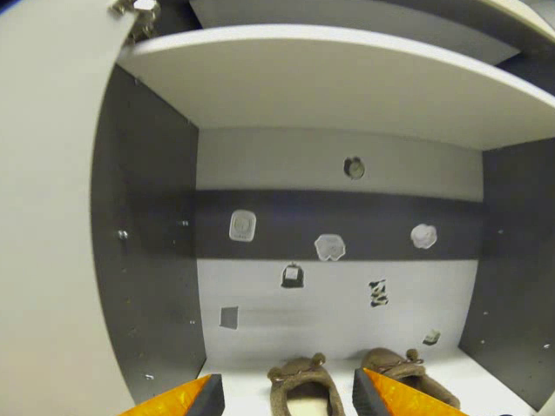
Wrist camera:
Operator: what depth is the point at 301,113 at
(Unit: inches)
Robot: 14.4 in
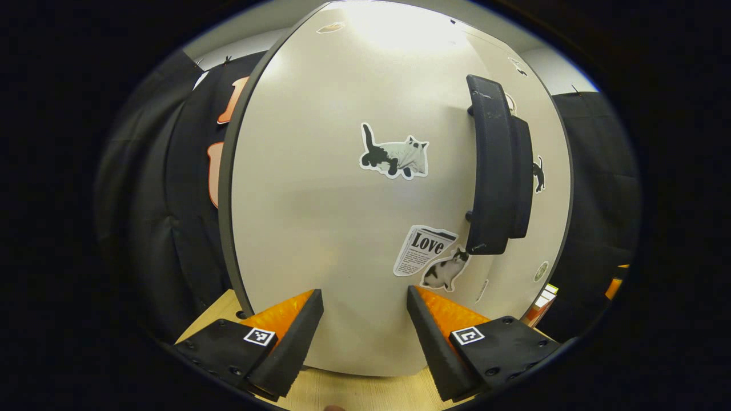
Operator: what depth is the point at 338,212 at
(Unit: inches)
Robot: 5.8 in
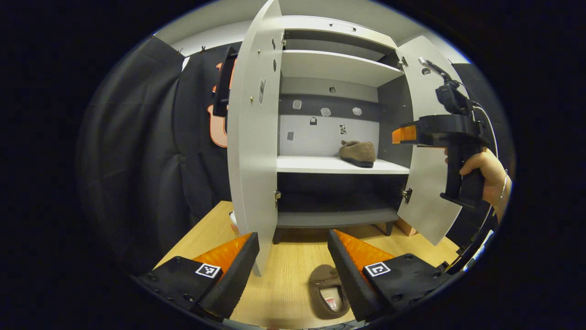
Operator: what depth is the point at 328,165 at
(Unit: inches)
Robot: 17.7 in
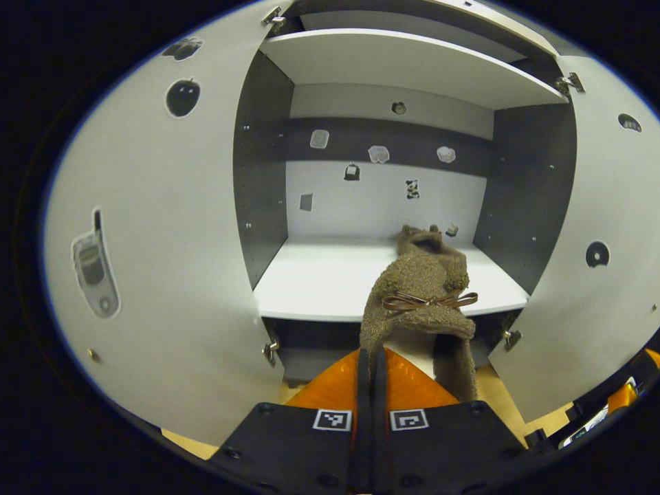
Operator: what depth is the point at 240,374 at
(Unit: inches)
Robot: 8.7 in
